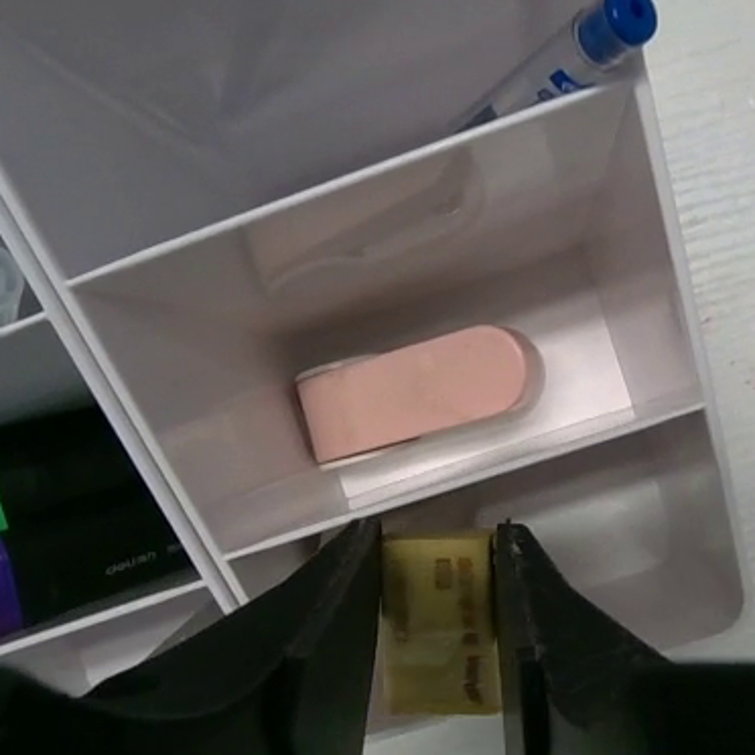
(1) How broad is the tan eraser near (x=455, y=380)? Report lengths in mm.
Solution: Maybe 21 mm.
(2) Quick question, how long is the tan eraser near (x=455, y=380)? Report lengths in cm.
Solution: Best guess, 6.1 cm.
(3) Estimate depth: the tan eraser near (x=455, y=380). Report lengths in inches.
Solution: That's 7.5 in.
